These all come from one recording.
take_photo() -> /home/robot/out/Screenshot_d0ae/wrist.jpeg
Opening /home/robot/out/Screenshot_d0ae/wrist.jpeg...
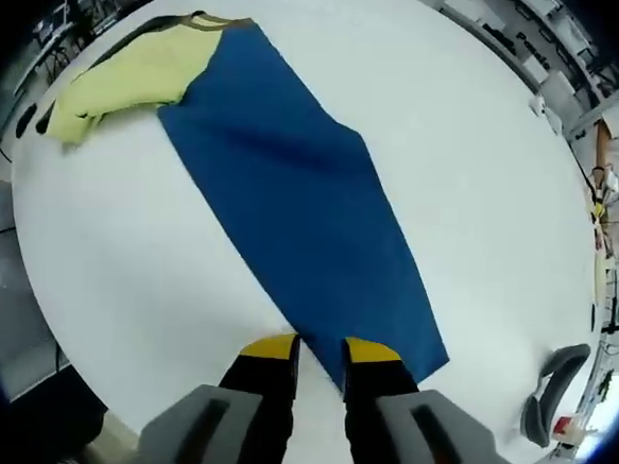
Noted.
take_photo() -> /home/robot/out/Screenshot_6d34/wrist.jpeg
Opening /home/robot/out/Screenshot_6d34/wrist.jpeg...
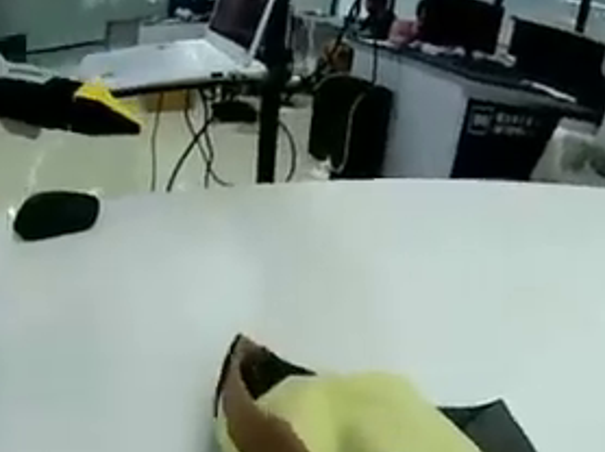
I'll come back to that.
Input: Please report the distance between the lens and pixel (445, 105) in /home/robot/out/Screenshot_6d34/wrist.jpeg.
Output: About 212.5 centimetres.
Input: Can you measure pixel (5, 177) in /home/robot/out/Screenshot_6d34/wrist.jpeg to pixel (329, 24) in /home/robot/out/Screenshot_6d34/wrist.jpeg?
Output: About 409.0 centimetres.
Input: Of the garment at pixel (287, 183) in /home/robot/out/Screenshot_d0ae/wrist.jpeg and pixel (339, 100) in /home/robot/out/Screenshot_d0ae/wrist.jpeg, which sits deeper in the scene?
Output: Pixel (339, 100) in /home/robot/out/Screenshot_d0ae/wrist.jpeg.
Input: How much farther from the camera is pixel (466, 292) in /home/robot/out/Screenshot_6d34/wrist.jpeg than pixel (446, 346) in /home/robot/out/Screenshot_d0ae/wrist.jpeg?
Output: 26.4 centimetres.
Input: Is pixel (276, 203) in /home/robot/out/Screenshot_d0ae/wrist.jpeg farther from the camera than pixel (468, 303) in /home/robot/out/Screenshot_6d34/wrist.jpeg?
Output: No.
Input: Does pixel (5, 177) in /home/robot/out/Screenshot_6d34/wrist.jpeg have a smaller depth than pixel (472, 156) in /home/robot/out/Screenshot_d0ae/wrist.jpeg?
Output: No.
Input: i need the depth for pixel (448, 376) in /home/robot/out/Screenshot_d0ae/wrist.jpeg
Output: About 13.4 centimetres.
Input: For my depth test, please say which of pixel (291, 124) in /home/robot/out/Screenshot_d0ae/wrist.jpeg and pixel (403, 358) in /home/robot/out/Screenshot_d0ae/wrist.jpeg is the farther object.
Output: Pixel (291, 124) in /home/robot/out/Screenshot_d0ae/wrist.jpeg.
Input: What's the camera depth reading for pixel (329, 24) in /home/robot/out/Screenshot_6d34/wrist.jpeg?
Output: About 520.4 centimetres.
